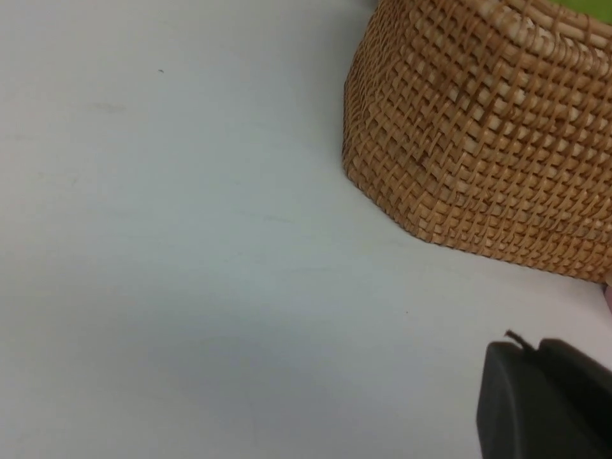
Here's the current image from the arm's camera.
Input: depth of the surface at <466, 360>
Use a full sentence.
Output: The surface at <466, 360> is at a depth of 10.5 inches.
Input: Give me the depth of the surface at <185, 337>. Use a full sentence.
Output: The range from the camera to the surface at <185, 337> is 9.0 inches.
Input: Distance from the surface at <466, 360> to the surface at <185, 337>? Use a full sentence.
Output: distance from the surface at <185, 337> to the surface at <466, 360> is roughly 5.1 inches
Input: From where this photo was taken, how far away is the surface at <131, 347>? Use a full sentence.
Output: The estimated depth of the surface at <131, 347> from the camera is 8.6 inches.
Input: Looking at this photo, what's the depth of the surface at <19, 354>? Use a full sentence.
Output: The surface at <19, 354> is at a depth of 8.0 inches.
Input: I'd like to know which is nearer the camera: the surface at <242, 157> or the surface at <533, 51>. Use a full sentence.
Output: In the comparison between the surface at <242, 157> and the surface at <533, 51>, the closer to the camera is the surface at <533, 51>.
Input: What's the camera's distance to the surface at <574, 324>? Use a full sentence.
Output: The distance between the lens and the surface at <574, 324> is 12.1 inches.
